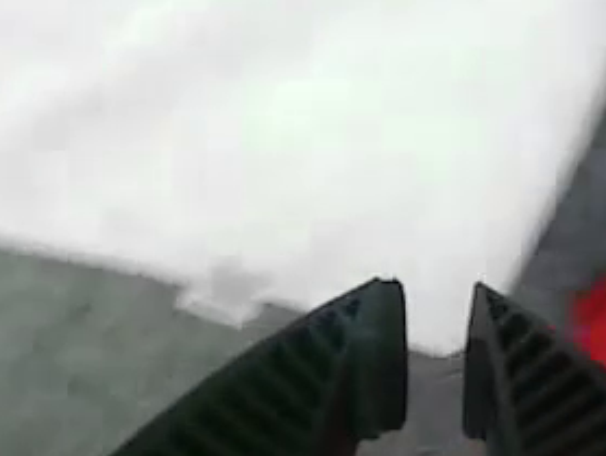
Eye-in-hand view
Comparing the surface at x=286, y=446 and the surface at x=447, y=136, the smaller distance from the camera belongs to the surface at x=286, y=446.
The surface at x=373, y=125 appears at a camera distance of eight inches.
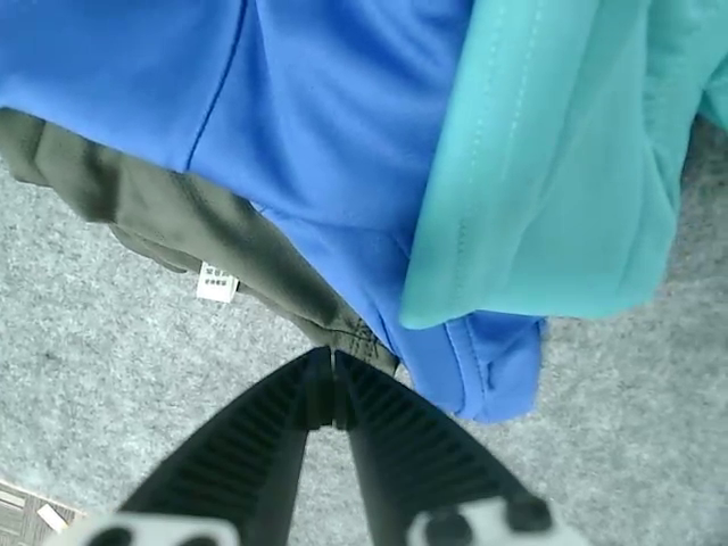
Comparing the surface at x=587, y=206 and the surface at x=709, y=191, the smaller distance from the camera belongs to the surface at x=587, y=206.
The surface at x=602, y=135 appears at a camera distance of five inches.
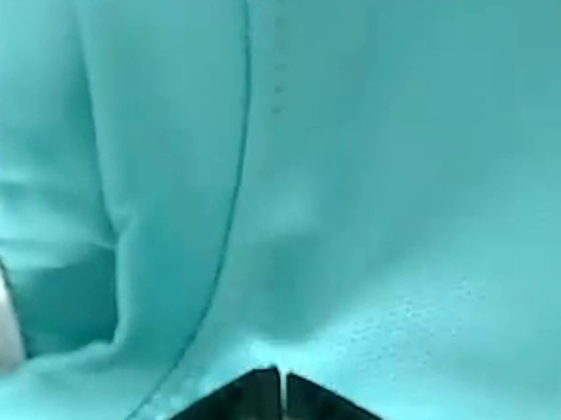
The surface at x=172, y=240 appears at a camera distance of four inches.
